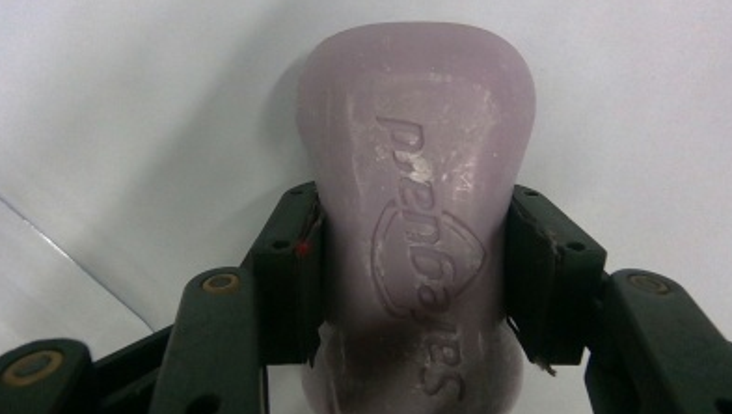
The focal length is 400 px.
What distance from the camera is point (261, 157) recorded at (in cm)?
10.7

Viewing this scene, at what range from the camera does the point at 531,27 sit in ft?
0.33

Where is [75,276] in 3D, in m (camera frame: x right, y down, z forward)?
(-0.081, 0.019, 0.113)

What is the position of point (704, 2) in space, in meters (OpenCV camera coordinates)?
(0.087, -0.052, 0.100)

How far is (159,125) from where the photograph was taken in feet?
0.35

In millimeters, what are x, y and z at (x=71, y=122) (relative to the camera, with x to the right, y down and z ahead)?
(-78, -22, 106)

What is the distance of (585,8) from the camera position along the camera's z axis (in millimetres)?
101

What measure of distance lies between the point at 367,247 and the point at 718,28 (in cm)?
10.8

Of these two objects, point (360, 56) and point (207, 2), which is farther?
point (207, 2)

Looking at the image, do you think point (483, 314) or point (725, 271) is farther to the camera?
point (725, 271)

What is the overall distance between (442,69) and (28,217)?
11.6 centimetres

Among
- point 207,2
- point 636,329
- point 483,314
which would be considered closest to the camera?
point 636,329

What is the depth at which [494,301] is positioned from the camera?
0.262ft

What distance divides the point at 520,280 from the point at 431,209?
0.02m

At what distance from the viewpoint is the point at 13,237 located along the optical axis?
111mm

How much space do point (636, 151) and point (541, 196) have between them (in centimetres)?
3.7

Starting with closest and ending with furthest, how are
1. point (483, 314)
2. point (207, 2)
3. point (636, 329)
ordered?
point (636, 329) < point (483, 314) < point (207, 2)

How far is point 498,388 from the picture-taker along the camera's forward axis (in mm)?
78

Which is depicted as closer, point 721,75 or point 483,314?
point 483,314

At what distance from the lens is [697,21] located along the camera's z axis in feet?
0.33

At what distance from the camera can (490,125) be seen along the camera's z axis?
0.243 ft

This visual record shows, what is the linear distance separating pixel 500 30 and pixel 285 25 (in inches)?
2.16

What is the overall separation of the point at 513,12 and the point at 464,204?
0.06 meters
